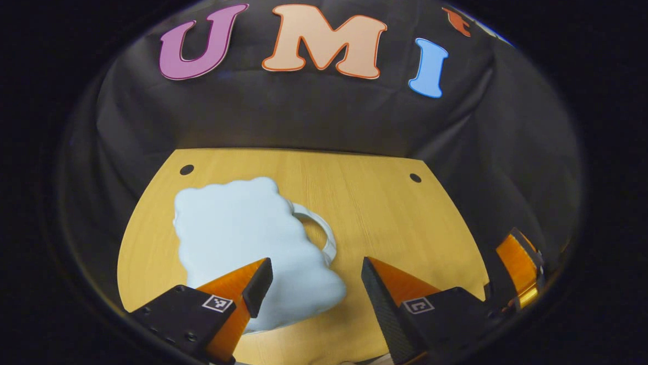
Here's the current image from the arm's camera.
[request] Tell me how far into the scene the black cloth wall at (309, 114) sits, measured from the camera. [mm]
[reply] 492 millimeters
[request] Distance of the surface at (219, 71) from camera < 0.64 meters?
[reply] Yes
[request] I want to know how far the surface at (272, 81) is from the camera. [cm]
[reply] 38.6 centimeters
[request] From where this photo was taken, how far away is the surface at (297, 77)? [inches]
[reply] 15.3 inches
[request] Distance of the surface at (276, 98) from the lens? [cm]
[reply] 43.0 centimeters
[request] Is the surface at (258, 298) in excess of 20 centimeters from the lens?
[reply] No
